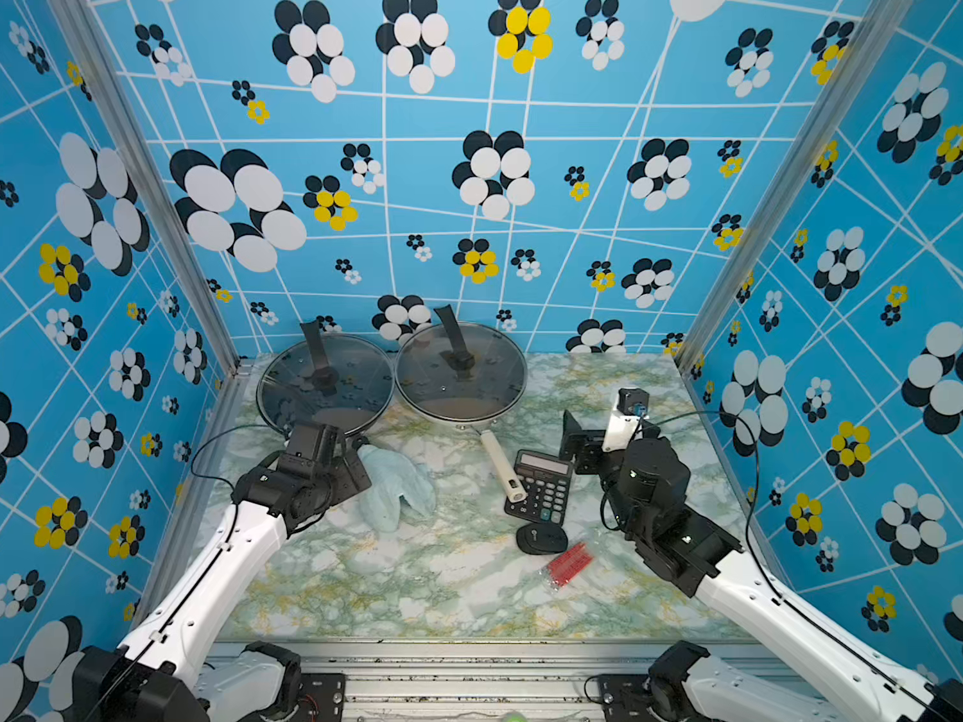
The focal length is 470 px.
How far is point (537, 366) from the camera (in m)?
1.226
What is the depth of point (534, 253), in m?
1.039
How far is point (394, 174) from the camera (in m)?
0.910
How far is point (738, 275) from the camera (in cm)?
101.6
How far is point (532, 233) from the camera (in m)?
0.990
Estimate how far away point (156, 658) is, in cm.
40.5
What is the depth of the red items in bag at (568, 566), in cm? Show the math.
Endpoints: (546, 583), (589, 550)
True size: about 10.4 cm
Apparent size = sqrt((589 - 546)^2 + (583 - 550)^2) = 54 px
Distance = focal length * true size / apparent size = 470 * 10.4 / 54 = 90.5 cm
